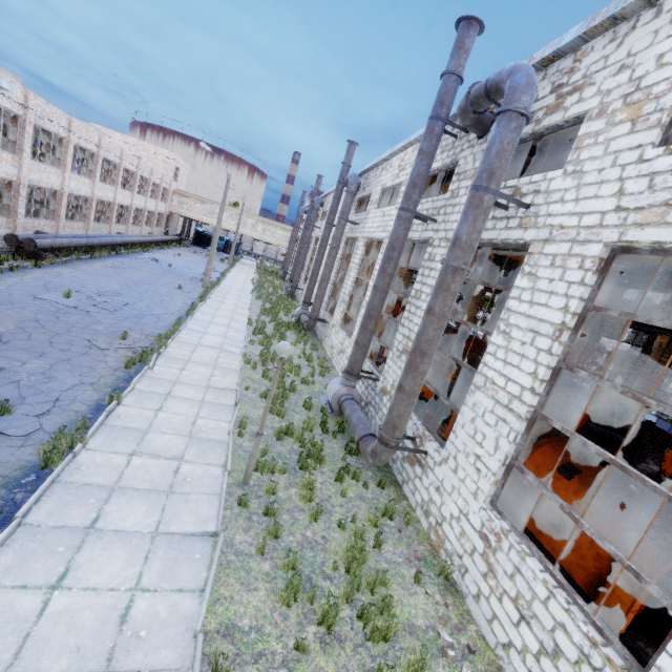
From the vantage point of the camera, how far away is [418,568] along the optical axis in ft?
22.4

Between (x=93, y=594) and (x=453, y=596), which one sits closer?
(x=93, y=594)

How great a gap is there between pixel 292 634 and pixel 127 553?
2.88 meters

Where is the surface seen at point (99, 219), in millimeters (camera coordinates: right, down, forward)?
(-28716, -14071, 40750)

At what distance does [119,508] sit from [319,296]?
52.5ft

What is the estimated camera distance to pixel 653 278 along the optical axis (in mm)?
21109

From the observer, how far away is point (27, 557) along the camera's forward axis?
4914mm

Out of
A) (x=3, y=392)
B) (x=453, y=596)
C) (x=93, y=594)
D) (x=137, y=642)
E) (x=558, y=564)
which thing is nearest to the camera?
(x=137, y=642)

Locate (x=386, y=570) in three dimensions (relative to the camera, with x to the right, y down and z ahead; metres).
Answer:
(0.93, 4.26, 6.11)

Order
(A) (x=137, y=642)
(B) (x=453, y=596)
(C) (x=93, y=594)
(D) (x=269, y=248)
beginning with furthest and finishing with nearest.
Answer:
1. (D) (x=269, y=248)
2. (B) (x=453, y=596)
3. (C) (x=93, y=594)
4. (A) (x=137, y=642)

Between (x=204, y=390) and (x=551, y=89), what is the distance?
40.5 feet

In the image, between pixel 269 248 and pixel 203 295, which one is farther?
pixel 269 248

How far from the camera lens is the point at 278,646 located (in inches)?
189

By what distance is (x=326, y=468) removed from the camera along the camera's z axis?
30.0ft

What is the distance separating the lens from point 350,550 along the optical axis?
662cm

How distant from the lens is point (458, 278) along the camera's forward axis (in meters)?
7.51

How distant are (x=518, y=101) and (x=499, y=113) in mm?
366

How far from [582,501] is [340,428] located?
6.50 m

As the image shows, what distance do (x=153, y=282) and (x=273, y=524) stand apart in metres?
21.8

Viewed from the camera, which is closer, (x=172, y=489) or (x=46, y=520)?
(x=46, y=520)

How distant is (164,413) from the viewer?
9305 mm

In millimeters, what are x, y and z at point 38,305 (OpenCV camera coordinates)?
(-12195, -1269, 13766)

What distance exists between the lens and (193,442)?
27.9ft
